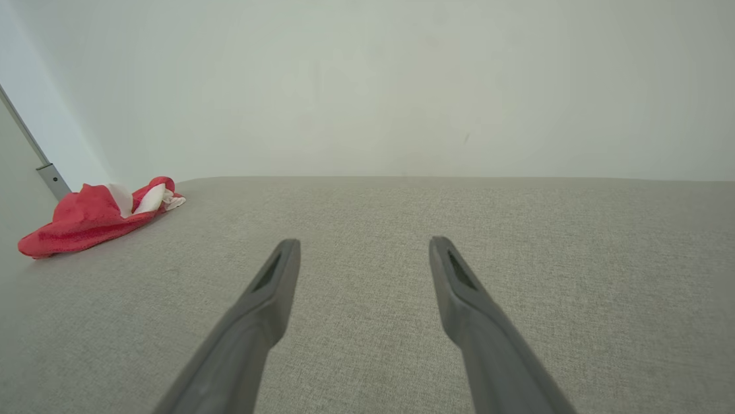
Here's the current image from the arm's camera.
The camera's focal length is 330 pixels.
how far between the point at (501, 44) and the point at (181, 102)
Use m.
About 0.699 m.
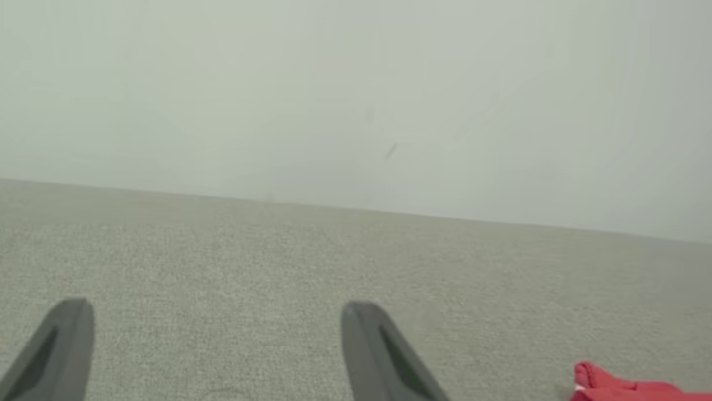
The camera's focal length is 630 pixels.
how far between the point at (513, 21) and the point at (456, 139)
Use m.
About 0.123 m.
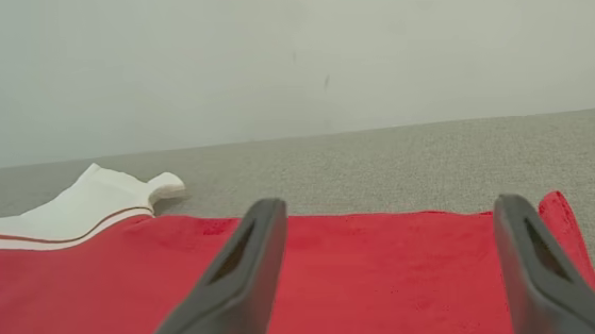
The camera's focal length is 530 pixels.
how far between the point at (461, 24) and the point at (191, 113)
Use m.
About 0.363 m.
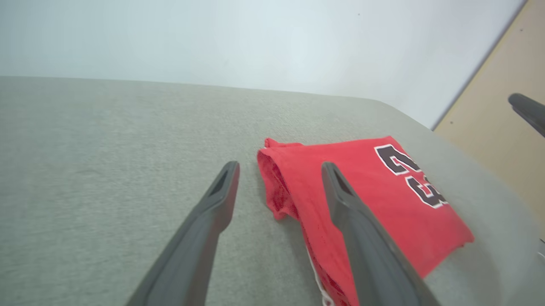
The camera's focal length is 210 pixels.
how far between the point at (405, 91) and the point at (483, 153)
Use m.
About 0.601 m.
